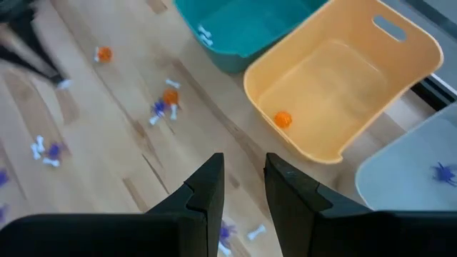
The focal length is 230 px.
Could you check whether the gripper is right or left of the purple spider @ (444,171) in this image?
Left
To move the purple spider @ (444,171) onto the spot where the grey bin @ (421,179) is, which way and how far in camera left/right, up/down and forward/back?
Left: 28 mm; down: 10 mm; forward: 1 mm
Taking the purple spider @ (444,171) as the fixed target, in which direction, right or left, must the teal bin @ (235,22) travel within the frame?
Right
